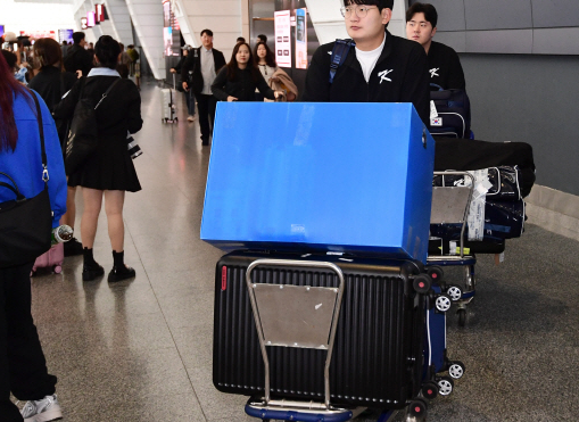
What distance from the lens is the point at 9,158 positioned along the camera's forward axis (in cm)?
301

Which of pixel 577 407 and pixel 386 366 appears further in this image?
pixel 577 407

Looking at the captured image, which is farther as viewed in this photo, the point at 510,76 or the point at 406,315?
the point at 510,76

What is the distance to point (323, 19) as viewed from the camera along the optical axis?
10.2 m

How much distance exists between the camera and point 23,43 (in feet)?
67.5

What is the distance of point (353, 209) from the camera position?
250 cm

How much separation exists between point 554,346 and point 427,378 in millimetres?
1458

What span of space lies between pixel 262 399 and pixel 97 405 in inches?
51.6

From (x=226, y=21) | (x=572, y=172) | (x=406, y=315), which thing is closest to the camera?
(x=406, y=315)

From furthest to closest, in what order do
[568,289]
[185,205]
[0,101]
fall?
[185,205]
[568,289]
[0,101]

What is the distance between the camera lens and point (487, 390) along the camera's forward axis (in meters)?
3.75

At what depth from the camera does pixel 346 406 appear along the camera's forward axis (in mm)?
2638

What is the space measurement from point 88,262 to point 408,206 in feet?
12.3

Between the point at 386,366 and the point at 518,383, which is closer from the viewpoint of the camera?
the point at 386,366

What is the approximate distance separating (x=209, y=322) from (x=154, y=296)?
723 mm

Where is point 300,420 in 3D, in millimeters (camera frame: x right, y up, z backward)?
(35, -642, -2505)

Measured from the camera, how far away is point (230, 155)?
262cm

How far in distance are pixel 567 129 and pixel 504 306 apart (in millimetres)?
2765

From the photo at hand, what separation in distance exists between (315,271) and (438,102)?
2.99 meters

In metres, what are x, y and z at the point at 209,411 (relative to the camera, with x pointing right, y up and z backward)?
(-0.35, -0.88, -3.55)

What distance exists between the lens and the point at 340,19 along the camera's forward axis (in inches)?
388

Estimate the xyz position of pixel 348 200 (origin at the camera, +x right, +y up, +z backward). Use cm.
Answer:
(18, 3, -251)

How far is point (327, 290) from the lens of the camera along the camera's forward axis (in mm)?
2441
